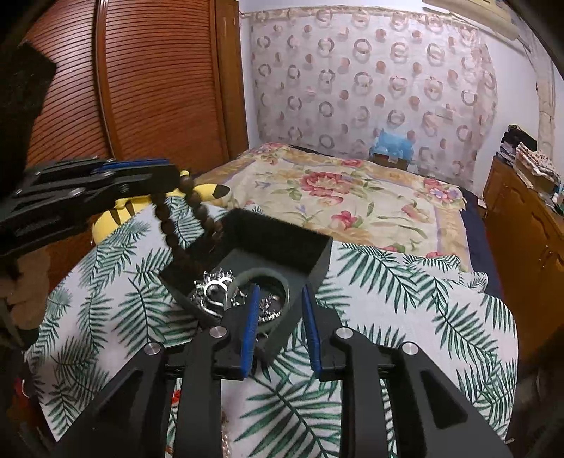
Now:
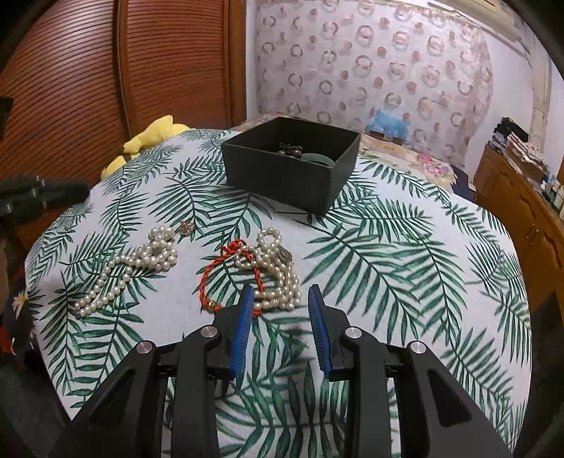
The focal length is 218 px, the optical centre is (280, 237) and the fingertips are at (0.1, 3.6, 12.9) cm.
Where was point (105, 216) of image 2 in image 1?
[80, 317]
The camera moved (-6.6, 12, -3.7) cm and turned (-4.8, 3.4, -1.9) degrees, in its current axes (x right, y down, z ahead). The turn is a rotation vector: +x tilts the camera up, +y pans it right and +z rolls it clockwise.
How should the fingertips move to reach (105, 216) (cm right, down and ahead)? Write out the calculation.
Match in image 1: (80, 317)
Lens distortion: too large to triangulate
Estimated depth ≈ 22.4 cm
Right of the camera ≈ -24.0 cm
Down from the camera ≈ -2.9 cm
From the fingertips = (right, down, depth) - fingertips = (-24.0, -2.9, 22.4) - (0.1, 3.6, 12.9) = (-24.1, -6.5, 9.5) cm
Would closing now pinch that exact spot? no
